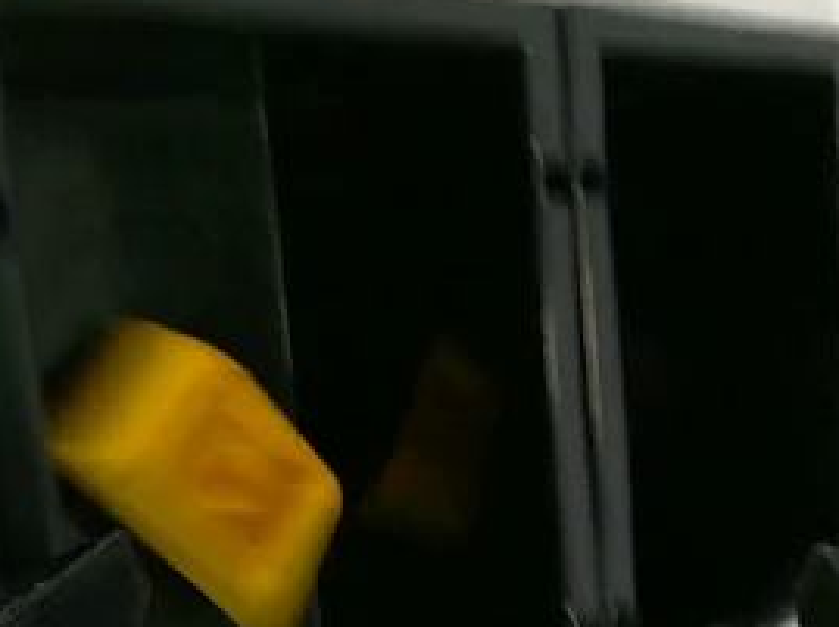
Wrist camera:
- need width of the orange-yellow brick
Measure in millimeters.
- 37 millimetres
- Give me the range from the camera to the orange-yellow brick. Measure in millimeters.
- 225 millimetres
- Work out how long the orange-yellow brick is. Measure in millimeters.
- 60 millimetres
